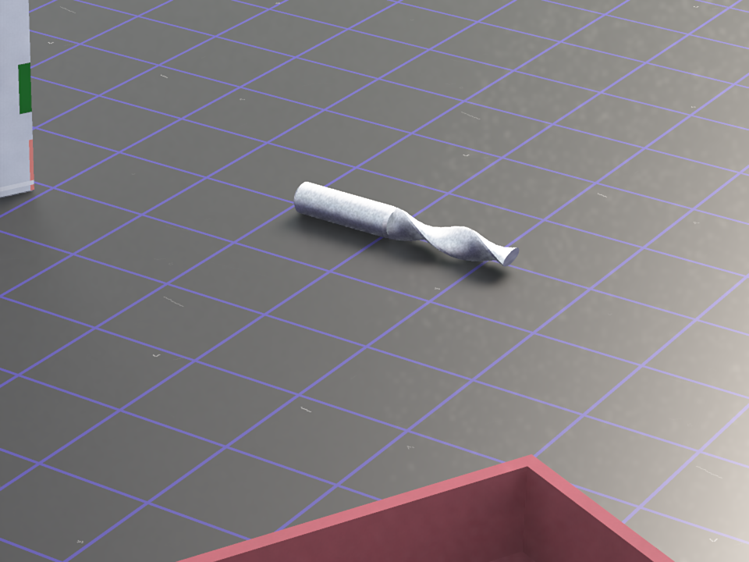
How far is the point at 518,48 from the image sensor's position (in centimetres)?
118.4

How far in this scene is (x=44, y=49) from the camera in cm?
116.6

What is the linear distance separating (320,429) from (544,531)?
0.11 metres

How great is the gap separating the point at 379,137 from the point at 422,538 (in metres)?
0.34

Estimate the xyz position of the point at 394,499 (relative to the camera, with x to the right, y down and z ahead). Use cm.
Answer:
(0.6, 6.2, 77.4)

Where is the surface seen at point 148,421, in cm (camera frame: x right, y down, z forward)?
(-7.3, 4.5, 87.6)

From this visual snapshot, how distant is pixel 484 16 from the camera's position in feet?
4.00

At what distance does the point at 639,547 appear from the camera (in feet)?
2.47

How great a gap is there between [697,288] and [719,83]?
201 millimetres

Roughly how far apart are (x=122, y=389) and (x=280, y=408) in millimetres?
53

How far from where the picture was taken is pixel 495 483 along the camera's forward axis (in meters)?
0.79

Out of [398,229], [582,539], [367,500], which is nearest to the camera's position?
[582,539]

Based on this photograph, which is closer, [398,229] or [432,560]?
[432,560]

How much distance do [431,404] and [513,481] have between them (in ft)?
0.34

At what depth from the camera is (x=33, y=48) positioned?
1.17 m

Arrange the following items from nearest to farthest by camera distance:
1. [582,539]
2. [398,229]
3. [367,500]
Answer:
[582,539] < [367,500] < [398,229]

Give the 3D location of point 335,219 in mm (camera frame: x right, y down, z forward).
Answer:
(-14, -23, 1010)

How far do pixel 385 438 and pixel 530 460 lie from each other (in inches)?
3.38

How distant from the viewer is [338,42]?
1183 mm

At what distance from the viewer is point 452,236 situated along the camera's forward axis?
0.99m

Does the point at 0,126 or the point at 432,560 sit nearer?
the point at 432,560

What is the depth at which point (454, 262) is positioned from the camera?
3.243 feet
